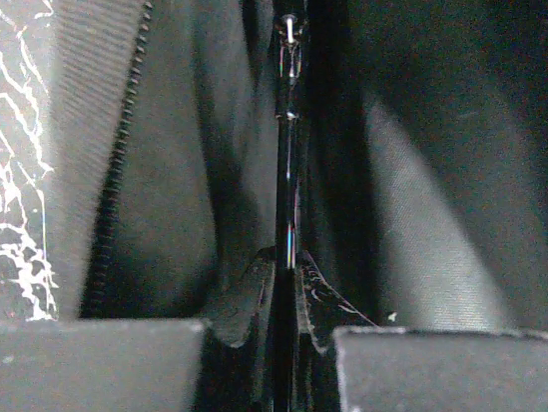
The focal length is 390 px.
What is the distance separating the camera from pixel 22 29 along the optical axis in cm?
28.1

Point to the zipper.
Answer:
(117,166)

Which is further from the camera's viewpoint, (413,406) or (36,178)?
(36,178)

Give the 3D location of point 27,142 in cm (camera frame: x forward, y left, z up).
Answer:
(26.9, 16.8, 4.3)

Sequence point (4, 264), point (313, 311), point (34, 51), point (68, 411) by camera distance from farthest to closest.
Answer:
point (34, 51), point (4, 264), point (313, 311), point (68, 411)

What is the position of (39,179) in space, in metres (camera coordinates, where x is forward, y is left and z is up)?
(0.266, 0.158, 0.018)

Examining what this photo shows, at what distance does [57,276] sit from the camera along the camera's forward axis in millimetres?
256

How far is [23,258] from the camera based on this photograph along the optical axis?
0.258 metres

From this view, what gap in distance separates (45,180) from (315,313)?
0.245m

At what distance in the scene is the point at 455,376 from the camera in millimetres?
30

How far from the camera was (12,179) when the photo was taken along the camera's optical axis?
265 millimetres

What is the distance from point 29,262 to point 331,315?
9.62 inches

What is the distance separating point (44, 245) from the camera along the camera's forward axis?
0.259 m

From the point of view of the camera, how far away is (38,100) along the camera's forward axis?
0.898ft

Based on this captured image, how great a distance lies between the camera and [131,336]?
0.119 ft

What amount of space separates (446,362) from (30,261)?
0.286m

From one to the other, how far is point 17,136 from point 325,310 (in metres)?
0.270

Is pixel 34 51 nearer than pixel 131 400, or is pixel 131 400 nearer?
pixel 131 400
